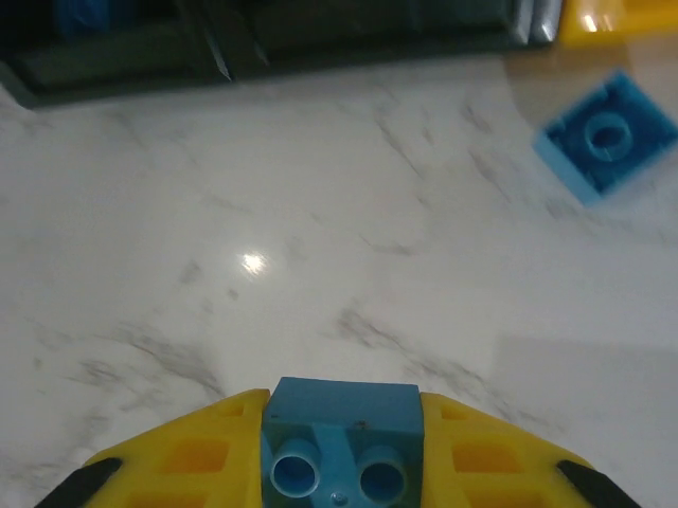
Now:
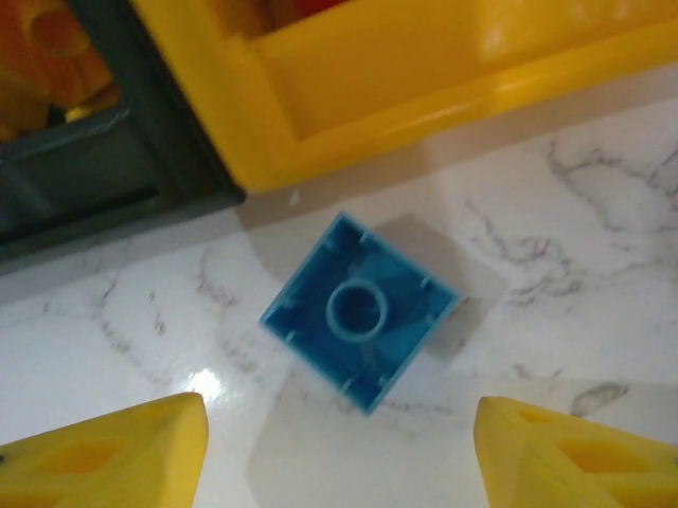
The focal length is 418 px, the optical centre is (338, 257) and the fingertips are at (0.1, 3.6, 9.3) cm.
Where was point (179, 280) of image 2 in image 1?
[449, 107]
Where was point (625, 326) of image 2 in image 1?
out of view
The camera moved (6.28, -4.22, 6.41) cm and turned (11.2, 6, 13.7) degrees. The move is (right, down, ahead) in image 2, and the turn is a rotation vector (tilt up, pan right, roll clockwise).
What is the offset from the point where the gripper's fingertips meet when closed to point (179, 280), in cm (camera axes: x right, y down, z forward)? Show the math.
Same point in image 1: (449, 107)
Lens distortion: small
Corrected for the turn = (449, 107) rotated by (-11.2, -6, -13.7) degrees = (373, 180)
Disparity in x = 373 - 179 = 194 px
Pixels from centre = 373 - 338 = 35 px
Depth = (focal length * move right - pixels from centre * move ahead) / disparity = (418 * 6.28 - 35 * 6.41) / 194 = (2625.04 - 224.35) / 194 = 2400.69 / 194 = 12.4 cm
Right of the camera = (x - centre x) * depth / focal length = (179 - 338) * 12.4 / 418 = -4.7 cm
Down from the camera = (y - centre y) * depth / focal length = (280 - 257) * 12.4 / 418 = 0.7 cm
From the fingertips = (right, down, depth) - fingertips = (-4.7, 0.7, 12.4) - (0.1, 3.6, 9.3) = (-4.8, -2.9, 3.1) cm
Between the fingers? no
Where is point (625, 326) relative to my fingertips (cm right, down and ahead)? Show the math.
Same point in image 1: out of view, so can't triangulate
Depth: about 9.7 cm
Right of the camera = (x - centre x) * depth / focal length = (625 - 338) * 9.7 / 418 = 6.7 cm
Down from the camera = (y - centre y) * depth / focal length = (326 - 257) * 9.7 / 418 = 1.6 cm
From the fingertips = (right, down, depth) - fingertips = (6.7, 1.6, 9.7) - (0.1, 3.6, 9.3) = (6.6, -2.0, 0.4) cm
Between the fingers? no
